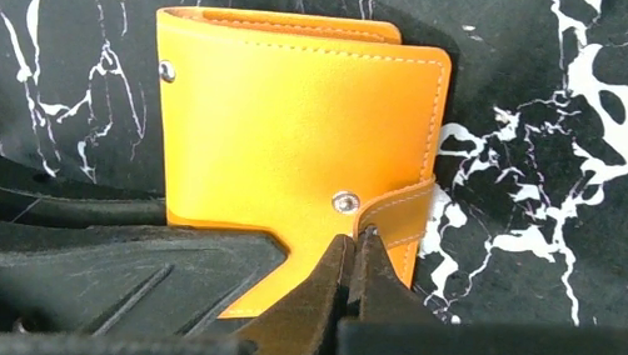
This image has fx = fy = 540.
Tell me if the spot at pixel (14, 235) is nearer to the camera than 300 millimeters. Yes
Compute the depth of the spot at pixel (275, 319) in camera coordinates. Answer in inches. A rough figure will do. Roughly 3 inches from the viewpoint.
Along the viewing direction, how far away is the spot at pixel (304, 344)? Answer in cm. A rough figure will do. Close to 7 centimeters.
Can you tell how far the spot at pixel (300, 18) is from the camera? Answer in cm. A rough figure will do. The camera is 16 centimeters from the spot at pixel (300, 18).
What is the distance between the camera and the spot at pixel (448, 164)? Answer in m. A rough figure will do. About 0.16 meters.
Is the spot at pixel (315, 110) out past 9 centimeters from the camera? Yes
